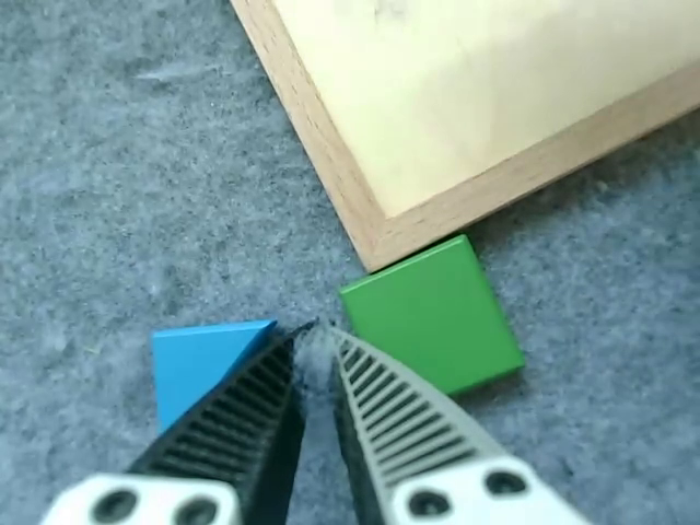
Query: What depth does the camera see the green square located at 432,321 at? Write numbers in words.
Result: five inches
Query: Roughly how far is the light blue triangle located at 201,354 from point 103,162 in the actual scene? Write numbers in words.
Result: three inches
Query: Less than 10 inches between the lens and the light blue triangle located at 201,354? Yes or no?
Result: yes
Query: Distance from camera: which is greater, point 155,423 or point 340,382?
Result: point 155,423
Query: How distant is point 146,118 from the green square located at 432,321? Write numbers in words.
Result: four inches
